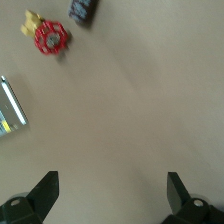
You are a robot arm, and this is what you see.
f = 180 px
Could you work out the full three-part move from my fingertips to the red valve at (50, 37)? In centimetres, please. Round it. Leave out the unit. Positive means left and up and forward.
10, 16, 12
